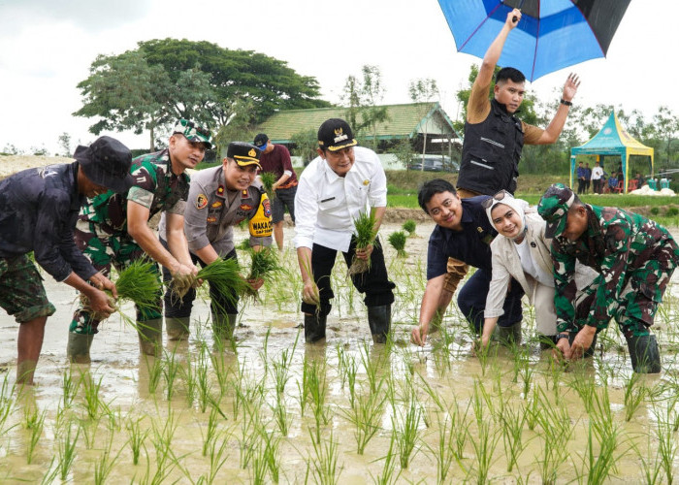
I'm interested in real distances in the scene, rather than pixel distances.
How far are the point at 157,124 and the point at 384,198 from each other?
3341 cm

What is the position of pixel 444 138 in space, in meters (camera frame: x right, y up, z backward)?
(5.35, 5.30, -35.16)

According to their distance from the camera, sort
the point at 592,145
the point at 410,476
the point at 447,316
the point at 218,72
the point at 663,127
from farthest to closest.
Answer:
1. the point at 218,72
2. the point at 663,127
3. the point at 592,145
4. the point at 447,316
5. the point at 410,476

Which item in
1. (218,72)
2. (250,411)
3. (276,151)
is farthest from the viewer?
(218,72)

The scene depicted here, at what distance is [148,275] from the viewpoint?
3854 mm

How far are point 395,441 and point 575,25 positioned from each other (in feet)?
12.0

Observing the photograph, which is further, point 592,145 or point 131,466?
point 592,145

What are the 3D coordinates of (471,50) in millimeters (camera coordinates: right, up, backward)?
(1021, 1478, -5336)

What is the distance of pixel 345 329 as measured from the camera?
217 inches

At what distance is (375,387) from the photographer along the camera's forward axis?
3602 millimetres

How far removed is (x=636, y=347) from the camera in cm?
387

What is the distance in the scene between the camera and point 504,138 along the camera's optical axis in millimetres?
4699

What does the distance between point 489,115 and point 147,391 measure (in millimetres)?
2810

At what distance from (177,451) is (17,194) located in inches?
59.5

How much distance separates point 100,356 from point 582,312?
3.07m

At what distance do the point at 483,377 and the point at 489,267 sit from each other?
1008 millimetres

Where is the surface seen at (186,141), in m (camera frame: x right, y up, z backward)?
(-0.90, 0.59, -4.05)

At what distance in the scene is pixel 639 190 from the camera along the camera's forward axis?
83.5 feet

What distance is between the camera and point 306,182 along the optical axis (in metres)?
4.58

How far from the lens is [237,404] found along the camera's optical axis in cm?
321

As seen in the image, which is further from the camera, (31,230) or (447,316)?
(447,316)

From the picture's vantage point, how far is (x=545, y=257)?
417 cm

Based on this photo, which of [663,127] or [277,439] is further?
[663,127]
